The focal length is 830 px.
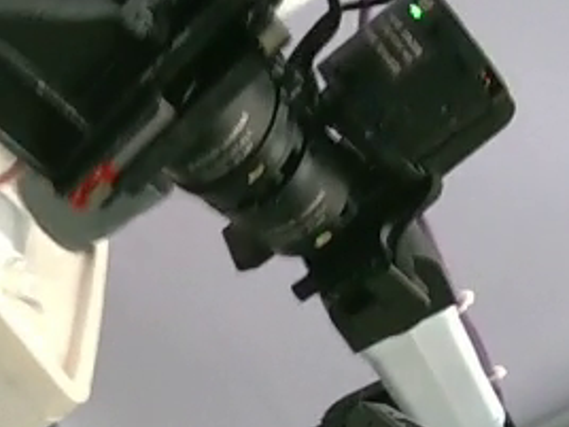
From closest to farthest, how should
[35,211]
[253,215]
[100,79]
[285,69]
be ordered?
[100,79], [285,69], [253,215], [35,211]

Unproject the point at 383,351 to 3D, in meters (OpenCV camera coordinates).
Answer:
(0.050, 0.072, 0.439)

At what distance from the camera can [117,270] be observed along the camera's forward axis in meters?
0.88

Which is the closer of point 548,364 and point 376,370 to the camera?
point 376,370

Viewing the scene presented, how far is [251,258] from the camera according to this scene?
39.2 cm

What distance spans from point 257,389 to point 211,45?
68.8 centimetres

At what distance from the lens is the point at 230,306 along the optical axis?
895mm

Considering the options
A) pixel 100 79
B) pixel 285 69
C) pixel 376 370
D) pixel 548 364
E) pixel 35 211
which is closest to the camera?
pixel 100 79

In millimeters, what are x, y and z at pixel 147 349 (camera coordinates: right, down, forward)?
(-152, 151, 908)

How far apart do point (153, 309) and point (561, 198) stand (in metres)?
0.42

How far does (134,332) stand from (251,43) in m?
0.66

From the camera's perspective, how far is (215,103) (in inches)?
11.37

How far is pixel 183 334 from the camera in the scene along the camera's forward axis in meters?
0.90

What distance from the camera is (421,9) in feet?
1.12

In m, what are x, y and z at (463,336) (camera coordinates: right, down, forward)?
(0.095, 0.067, 0.465)

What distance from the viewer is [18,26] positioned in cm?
25.8

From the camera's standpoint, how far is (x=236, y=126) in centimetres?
29.9

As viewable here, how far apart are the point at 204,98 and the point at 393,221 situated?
13.3 cm

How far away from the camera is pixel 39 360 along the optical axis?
46.6 centimetres

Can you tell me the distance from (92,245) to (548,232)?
47.2 cm

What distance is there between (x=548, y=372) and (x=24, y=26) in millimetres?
794

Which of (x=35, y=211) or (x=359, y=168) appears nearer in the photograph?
(x=359, y=168)

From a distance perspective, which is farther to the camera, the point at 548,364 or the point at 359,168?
the point at 548,364
